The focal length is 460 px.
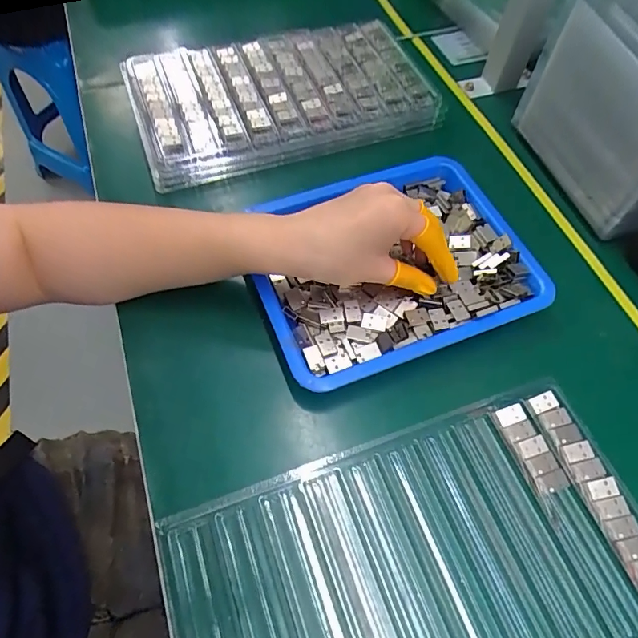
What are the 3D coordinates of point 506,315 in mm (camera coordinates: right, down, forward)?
(140, -3, 346)

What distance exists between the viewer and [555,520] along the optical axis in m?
0.297

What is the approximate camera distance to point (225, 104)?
1.494ft

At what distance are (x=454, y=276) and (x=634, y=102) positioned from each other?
470mm

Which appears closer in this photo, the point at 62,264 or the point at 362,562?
the point at 362,562

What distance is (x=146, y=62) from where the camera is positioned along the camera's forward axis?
0.465 meters

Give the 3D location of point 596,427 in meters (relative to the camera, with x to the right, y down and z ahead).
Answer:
(0.212, 0.083, 0.353)

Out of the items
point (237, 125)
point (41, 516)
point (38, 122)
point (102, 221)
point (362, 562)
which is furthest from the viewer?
point (38, 122)

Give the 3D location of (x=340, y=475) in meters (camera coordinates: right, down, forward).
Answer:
(0.014, 0.103, 0.304)

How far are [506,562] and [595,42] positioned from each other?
487 millimetres

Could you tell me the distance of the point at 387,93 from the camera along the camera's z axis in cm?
47.0

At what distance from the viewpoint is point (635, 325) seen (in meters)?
0.381

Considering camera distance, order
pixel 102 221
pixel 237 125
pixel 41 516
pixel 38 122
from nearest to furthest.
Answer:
pixel 102 221 < pixel 41 516 < pixel 237 125 < pixel 38 122

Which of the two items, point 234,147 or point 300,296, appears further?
point 234,147

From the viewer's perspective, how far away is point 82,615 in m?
0.384

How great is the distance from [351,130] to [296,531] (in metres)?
0.367

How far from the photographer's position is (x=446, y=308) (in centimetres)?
35.2

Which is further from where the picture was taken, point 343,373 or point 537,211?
point 537,211

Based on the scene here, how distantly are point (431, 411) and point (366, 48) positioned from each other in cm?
40.2

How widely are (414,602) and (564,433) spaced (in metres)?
0.151

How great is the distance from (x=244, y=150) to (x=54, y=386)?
96.2 cm

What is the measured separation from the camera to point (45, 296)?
1.157 feet

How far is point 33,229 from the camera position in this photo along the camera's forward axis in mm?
337
